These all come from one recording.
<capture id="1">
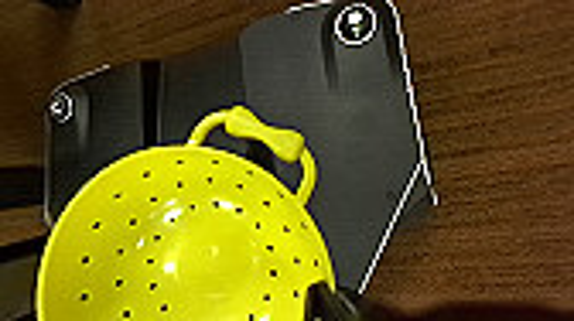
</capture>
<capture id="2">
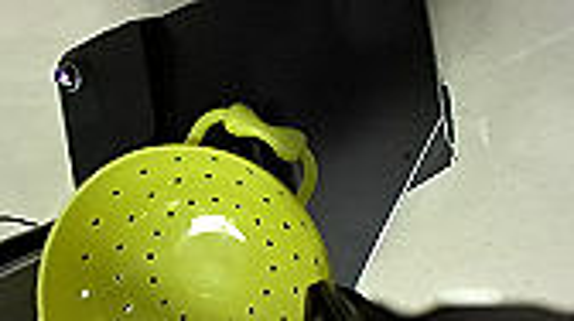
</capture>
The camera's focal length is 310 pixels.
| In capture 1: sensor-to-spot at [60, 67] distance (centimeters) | 85 |
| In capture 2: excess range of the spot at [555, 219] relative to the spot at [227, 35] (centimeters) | 12 |
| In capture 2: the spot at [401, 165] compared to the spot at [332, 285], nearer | spot at [332, 285] |
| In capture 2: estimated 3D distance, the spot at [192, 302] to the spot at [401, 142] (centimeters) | 30 |
